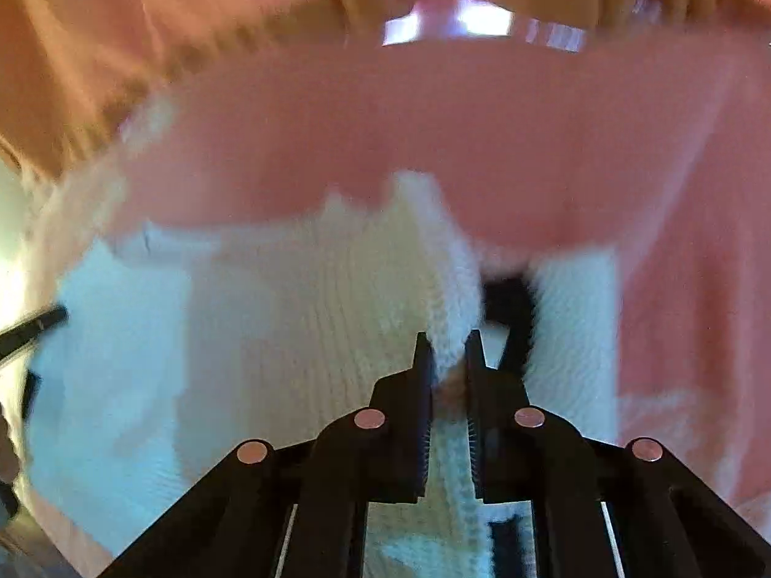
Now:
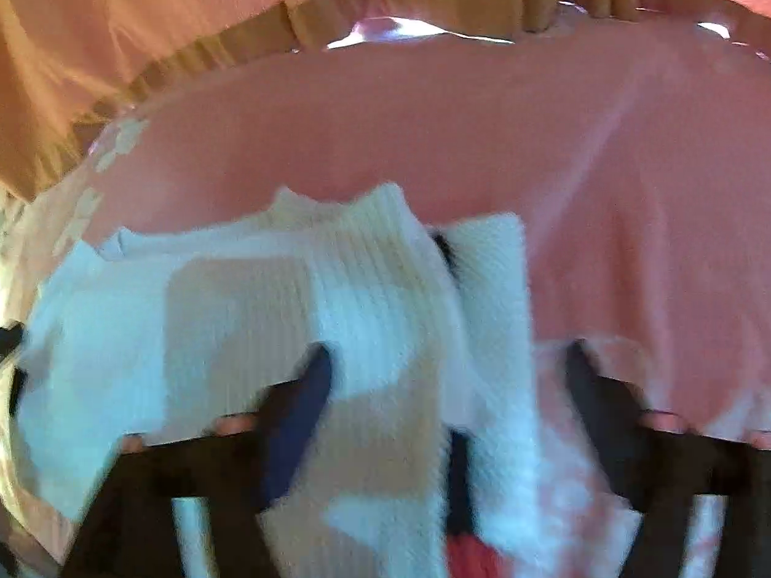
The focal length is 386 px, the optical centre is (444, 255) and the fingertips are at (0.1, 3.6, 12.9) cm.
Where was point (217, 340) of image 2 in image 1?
[249, 365]
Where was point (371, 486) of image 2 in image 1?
[425, 533]
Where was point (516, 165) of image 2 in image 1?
[595, 186]
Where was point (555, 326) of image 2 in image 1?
[637, 374]
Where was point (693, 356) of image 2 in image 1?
[769, 412]
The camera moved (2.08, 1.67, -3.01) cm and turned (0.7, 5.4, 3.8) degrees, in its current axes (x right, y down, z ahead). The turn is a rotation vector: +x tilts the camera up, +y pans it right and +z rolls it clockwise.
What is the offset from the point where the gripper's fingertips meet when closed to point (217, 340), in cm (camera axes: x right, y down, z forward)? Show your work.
Match in image 1: (249, 365)
Lens distortion: large, but it mostly cancels out here
Corrected for the turn = (249, 365) rotated by (-0.7, -5.4, -3.8) degrees = (209, 391)
Disparity in y = 391 − 340 = 51 px
Pixels from centre = 391 − 255 = 136 px
Depth = (focal length × move down − pixels from centre × move ahead) ÷ disparity = (386 × 1.67 − 136 × (-3.01)) ÷ 51 = (644.62 − (-409.36)) ÷ 51 = 1053.98 ÷ 51 = 20.7 cm
Right of the camera ≈ -14.3 cm
Down from the camera ≈ 5.3 cm
From the fingertips = (right, down, depth) − fingertips = (-14.3, 5.3, 20.7) − (0.1, 3.6, 12.9) = (-14.4, 1.7, 7.8) cm
Would the fingertips close on that exact spot? no
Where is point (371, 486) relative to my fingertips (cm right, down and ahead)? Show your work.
Match in image 1: (425, 533)
Lens distortion: too large to triangulate
Depth ≈ 16.0 cm
Right of the camera ≈ -3.5 cm
Down from the camera ≈ 11.1 cm
From the fingertips = (right, down, depth) − fingertips = (-3.5, 11.1, 16.0) − (0.1, 3.6, 12.9) = (-3.6, 7.5, 3.1) cm
Would the fingertips close on that exact spot? no
